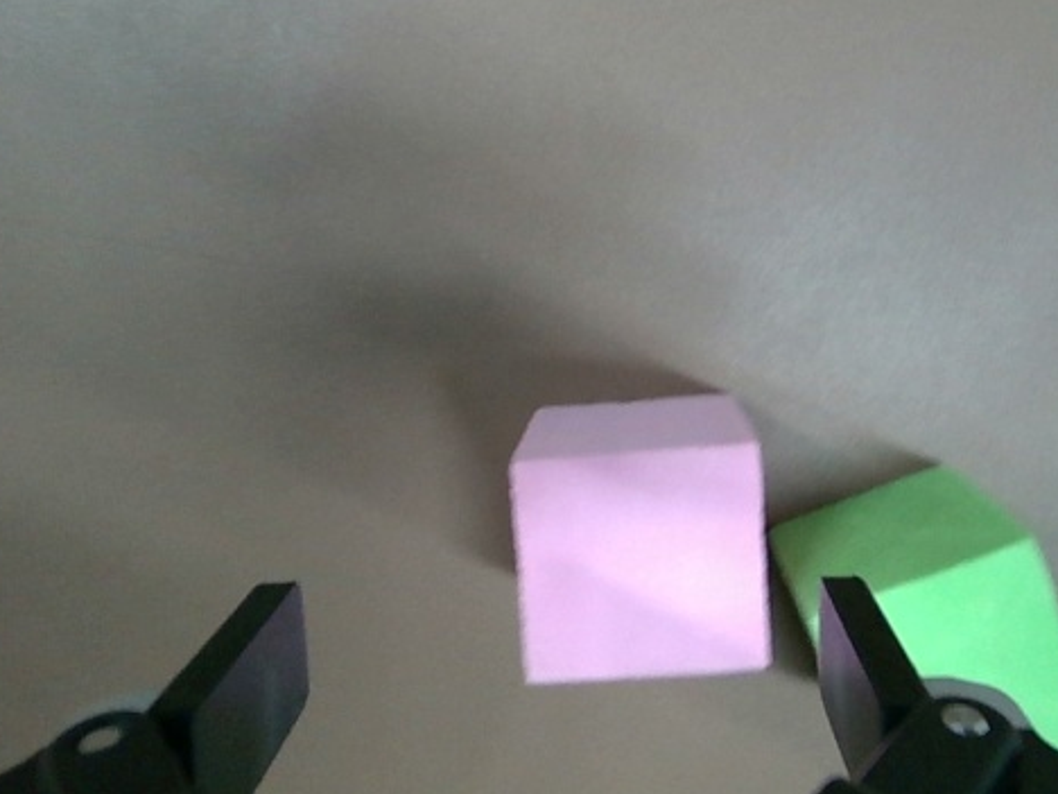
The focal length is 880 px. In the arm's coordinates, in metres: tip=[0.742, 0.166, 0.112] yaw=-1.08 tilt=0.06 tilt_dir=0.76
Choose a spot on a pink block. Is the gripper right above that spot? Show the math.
Pink block: at (640, 494)
Going straight down, the gripper lands at: (580, 498)
Error right in the image ≈ 0.015 m
Error up in the image ≈ 0.001 m
Image right, in the arm's axes = (cos(yaw), sin(yaw)) = (cos(-1.08), sin(-1.08)) = (0.471, -0.882)
Image up, in the arm's axes = (-sin(yaw), cos(yaw)) = (0.882, 0.471)
Move = error right × image right + error up × image up = 0.015 × (0.471, -0.882) + 0.001 × (0.882, 0.471) = (0.008, -0.013) m
Target = tip + move = (0.742, 0.166) + (0.008, -0.013) = (0.750, 0.153) m
Distance to move = √(0.008² + (-0.013)²) = 0.015 m
Lined up (within 0.02 m)? 0.015 < 0.02, so yes
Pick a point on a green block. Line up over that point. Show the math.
Green block: at (961, 584)
Going straight down, the gripper lands at: (580, 498)
Error right in the image ≈ 0.097 m
Error up in the image ≈ -0.025 m
Image right, in the arm's axes = (cos(yaw), sin(yaw)) = (cos(-1.08), sin(-1.08)) = (0.471, -0.882)
Image up, in the arm's axes = (-sin(yaw), cos(yaw)) = (0.882, 0.471)
Move = error right × image right + error up × image up = 0.097 × (0.471, -0.882) + (-0.025) × (0.882, 0.471) = (0.024, -0.097) m
Target = tip + move = (0.742, 0.166) + (0.024, -0.097) = (0.766, 0.069) m
Distance to move = √(0.024² + (-0.097)²) = 0.100 m
Lined up already (within 0.02 m)? 0.100 ≥ 0.02, so no
